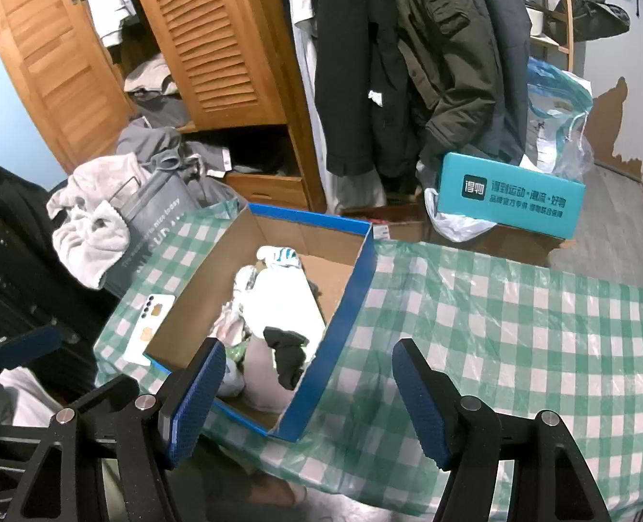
Is the spot at <511, 79> more in the foreground than the spot at <388, 211>? (yes/no) Yes
Is the spot at <127, 165> at a shallower depth than the spot at <521, 290>? (yes/no) No
how far away is the spot at <448, 396> from the camera in this shot
In centimeters, please. No need to be exact. Write numbers in words. Eight centimetres
